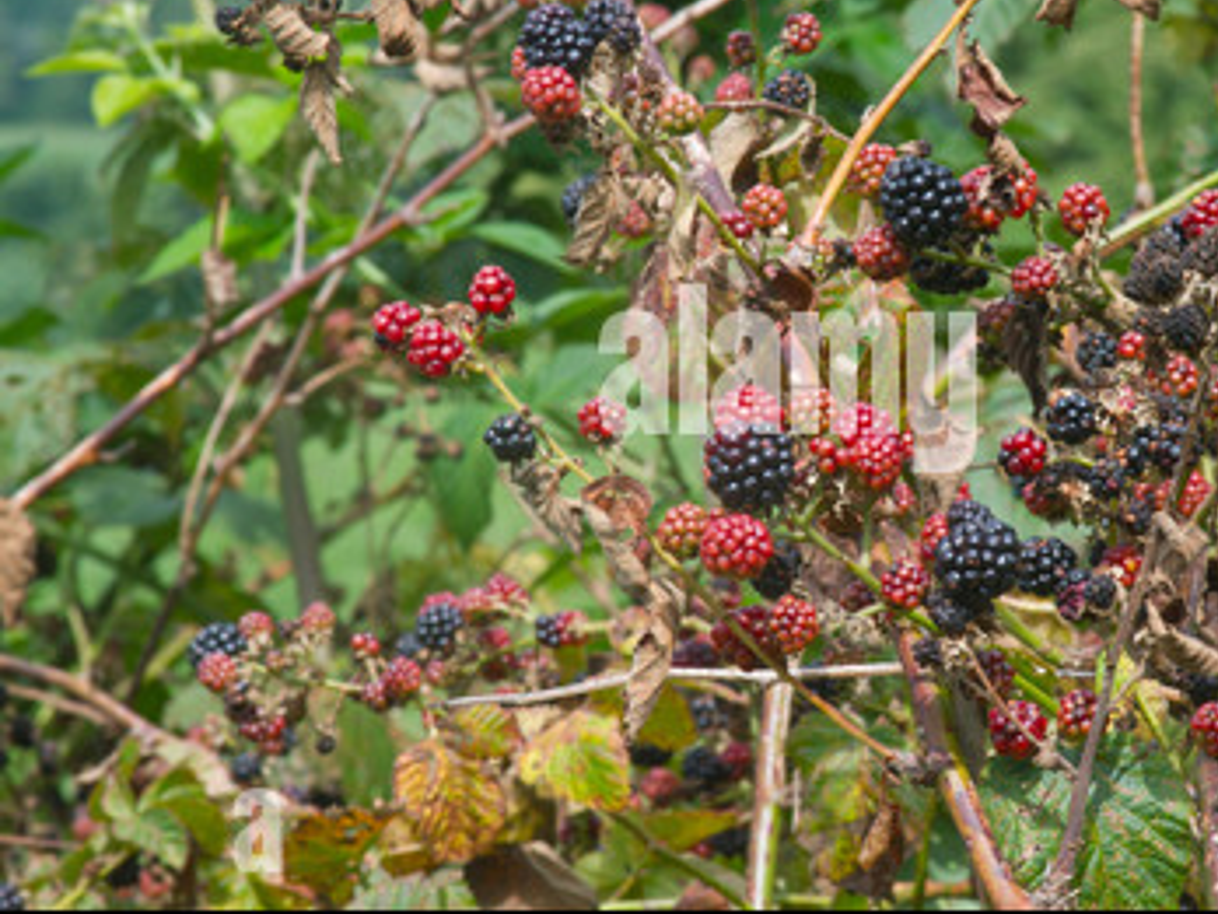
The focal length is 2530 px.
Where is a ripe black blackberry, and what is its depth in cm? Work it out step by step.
Location: (978, 562)
Opposite edges: (950, 597), (1002, 523)
Apparent size = √((1002 - 950)² + (597 - 523)²) = 90 px
Actual size ≈ 1.7 cm
Depth = focal length · actual size / apparent size = 2530 · 1.7 / 90 = 47.8 cm
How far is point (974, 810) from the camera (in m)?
0.504
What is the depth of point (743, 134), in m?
0.555
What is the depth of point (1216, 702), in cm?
53.0
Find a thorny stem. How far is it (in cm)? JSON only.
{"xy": [936, 54], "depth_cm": 52.8}
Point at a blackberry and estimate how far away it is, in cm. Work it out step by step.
Location: (922, 201)
Opposite edges: (897, 159), (946, 239)
Apparent size = √((946 - 897)² + (239 - 159)²) = 94 px
Actual size ≈ 1.9 cm
Depth = focal length · actual size / apparent size = 2530 · 1.9 / 94 = 51.1 cm
